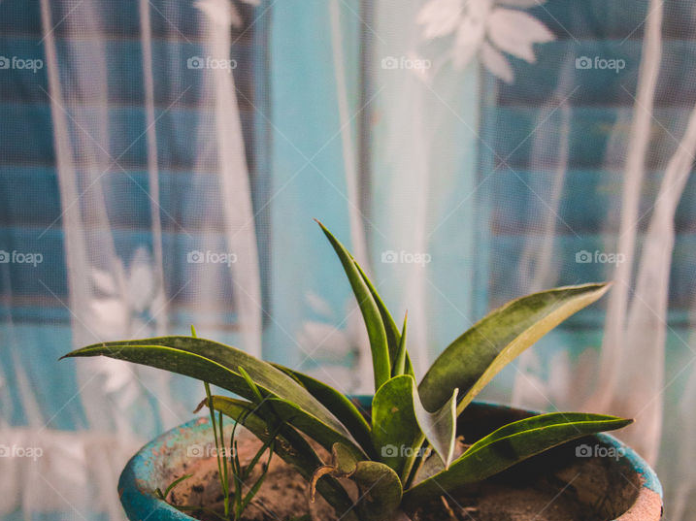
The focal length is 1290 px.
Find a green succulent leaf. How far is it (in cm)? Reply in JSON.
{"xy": [215, 371], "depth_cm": 58.7}
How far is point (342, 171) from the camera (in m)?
0.867
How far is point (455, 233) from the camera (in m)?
0.883
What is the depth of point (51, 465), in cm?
91.2
